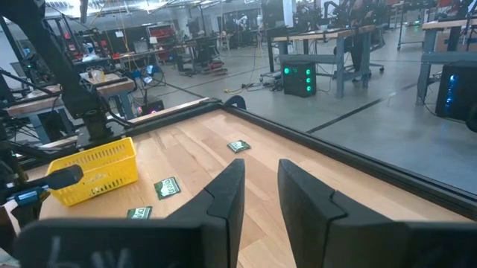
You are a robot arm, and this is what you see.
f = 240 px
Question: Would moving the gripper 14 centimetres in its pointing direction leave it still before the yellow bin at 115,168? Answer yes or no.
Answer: Yes

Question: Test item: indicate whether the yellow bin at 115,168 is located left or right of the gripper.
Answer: Left!

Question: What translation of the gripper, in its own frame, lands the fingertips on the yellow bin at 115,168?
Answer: Left 23.9 centimetres, down 16.1 centimetres, forward 29.5 centimetres

